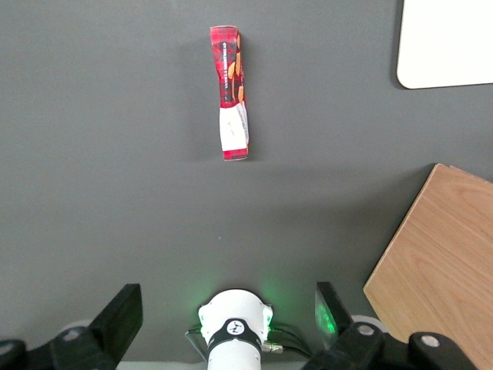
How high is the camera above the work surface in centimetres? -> It's 60.9 cm up.
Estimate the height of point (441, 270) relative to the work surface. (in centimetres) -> Its height is 17.8 cm.
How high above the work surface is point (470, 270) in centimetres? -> Its height is 22.0 cm.
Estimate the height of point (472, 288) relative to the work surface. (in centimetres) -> It's 24.0 cm up.
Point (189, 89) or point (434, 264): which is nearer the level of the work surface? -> Point (189, 89) is lower.
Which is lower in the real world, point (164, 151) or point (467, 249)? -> Point (164, 151) is lower.
